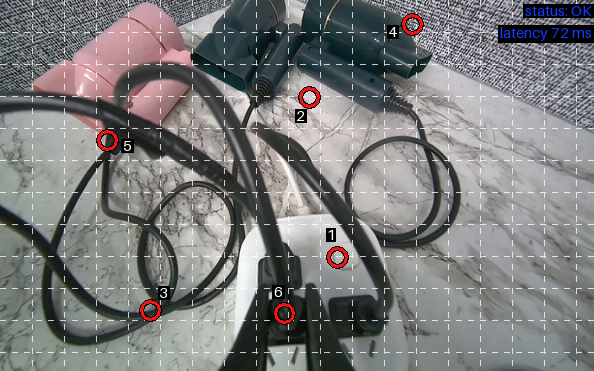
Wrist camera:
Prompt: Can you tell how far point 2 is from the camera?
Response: 26.2 centimeters

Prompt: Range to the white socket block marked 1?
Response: 13.3 centimeters

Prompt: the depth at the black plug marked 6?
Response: 7.8 centimeters

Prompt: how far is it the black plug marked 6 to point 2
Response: 23.5 centimeters

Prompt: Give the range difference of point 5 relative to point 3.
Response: 7.2 centimeters

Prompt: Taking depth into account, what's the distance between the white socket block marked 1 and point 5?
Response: 24.8 centimeters

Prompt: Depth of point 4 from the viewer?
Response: 33.0 centimeters

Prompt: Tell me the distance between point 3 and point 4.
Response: 46.7 centimeters

